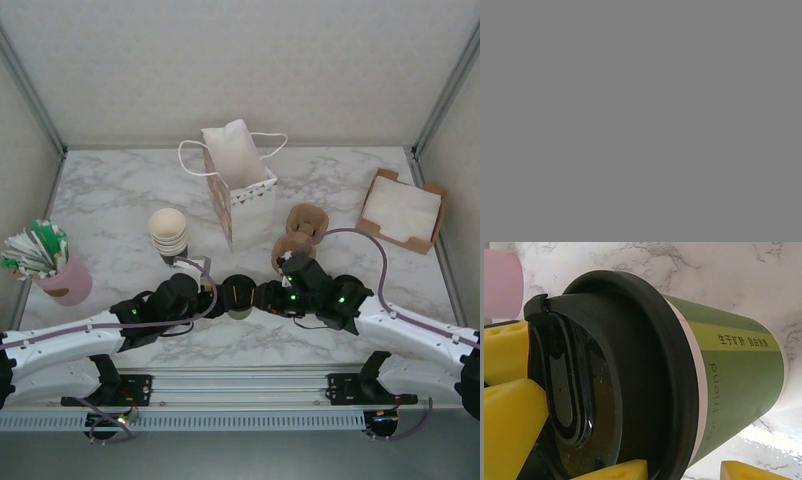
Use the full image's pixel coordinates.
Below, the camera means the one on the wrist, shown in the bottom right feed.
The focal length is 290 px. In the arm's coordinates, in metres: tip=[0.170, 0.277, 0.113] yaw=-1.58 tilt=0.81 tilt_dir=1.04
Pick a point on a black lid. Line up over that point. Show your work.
Black lid: pixel (624, 389)
Where the gripper would land: (684, 474)
Gap right in the picture ~ -0.006 m
Gap up in the picture ~ 0.029 m
Picture right, in the arm's axes = (cos(yaw), sin(yaw)) = (cos(-1.58), sin(-1.58)) = (-0.009, -1.000)
Picture up, in the arm's axes = (-sin(yaw), cos(yaw)) = (1.000, -0.009)
Move = gap right * picture right + gap up * picture up = -0.006 * (-0.009, -1.000) + 0.029 * (1.000, -0.009) = (0.029, 0.006) m
Target = tip + move = (0.170, 0.277) + (0.029, 0.006) = (0.199, 0.283) m
Length of the move = sqrt(0.029**2 + 0.006**2) = 0.030 m
Lined up before the move (within 0.02 m)? 0.030 >= 0.02, so no
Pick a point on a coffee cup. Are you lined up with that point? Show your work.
Coffee cup: pixel (735, 366)
Where the gripper would land: (684, 474)
Gap right in the picture ~ -0.002 m
Gap up in the picture ~ 0.032 m
Picture right, in the arm's axes = (cos(yaw), sin(yaw)) = (cos(-1.58), sin(-1.58)) = (-0.009, -1.000)
Picture up, in the arm's axes = (-sin(yaw), cos(yaw)) = (1.000, -0.009)
Move = gap right * picture right + gap up * picture up = -0.002 * (-0.009, -1.000) + 0.032 * (1.000, -0.009) = (0.032, 0.002) m
Target = tip + move = (0.170, 0.277) + (0.032, 0.002) = (0.202, 0.279) m
Length of the move = sqrt(0.032**2 + 0.002**2) = 0.032 m
Lined up (within 0.02 m)? 0.032 >= 0.02, so no
